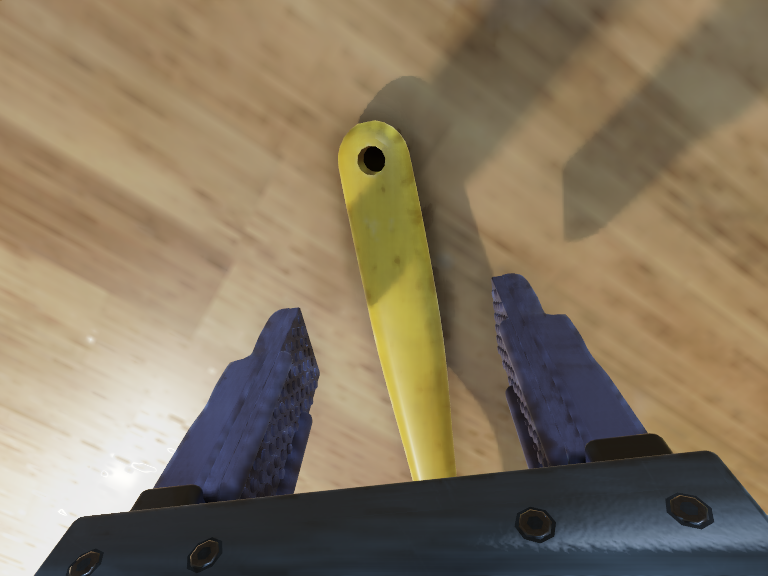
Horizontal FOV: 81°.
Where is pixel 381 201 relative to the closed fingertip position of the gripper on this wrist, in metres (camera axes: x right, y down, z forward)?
(-0.006, -0.041, -0.009)

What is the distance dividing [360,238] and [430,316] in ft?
0.120

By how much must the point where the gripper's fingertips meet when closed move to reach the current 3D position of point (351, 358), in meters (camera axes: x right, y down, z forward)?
(-0.019, 0.016, 0.035)

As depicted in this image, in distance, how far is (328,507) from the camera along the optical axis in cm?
6.3

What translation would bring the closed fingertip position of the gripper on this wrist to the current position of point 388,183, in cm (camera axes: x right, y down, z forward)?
(-0.4, -4.7, -1.1)

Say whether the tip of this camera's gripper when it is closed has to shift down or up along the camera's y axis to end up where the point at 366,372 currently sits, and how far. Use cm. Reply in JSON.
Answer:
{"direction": "down", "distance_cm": 2.2}

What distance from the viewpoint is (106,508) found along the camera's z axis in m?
0.234

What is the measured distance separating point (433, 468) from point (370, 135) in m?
0.122

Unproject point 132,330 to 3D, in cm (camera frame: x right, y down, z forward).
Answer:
(-10.4, 1.8, 18.6)

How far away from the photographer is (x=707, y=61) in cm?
13.7

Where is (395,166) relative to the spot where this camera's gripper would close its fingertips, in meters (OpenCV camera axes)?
(-0.002, -0.052, -0.012)

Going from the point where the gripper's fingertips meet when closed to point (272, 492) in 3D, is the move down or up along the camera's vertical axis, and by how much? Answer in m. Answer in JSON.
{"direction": "down", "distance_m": 0.035}

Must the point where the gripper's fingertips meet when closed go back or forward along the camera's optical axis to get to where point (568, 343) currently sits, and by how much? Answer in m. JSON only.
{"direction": "back", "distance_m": 0.050}

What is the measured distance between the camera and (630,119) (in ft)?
0.474

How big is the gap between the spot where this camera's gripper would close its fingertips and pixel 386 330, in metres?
0.008

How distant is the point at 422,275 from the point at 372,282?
0.057 ft

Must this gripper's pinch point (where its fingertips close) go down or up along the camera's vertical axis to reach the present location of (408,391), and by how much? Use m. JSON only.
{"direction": "down", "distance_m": 0.024}

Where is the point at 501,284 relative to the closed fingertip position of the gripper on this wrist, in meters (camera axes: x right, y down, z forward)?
(0.030, -0.015, -0.016)

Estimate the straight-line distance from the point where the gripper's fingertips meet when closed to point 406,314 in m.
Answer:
0.006

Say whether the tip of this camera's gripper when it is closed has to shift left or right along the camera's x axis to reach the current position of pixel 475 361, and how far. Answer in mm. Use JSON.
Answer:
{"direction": "right", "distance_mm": 32}
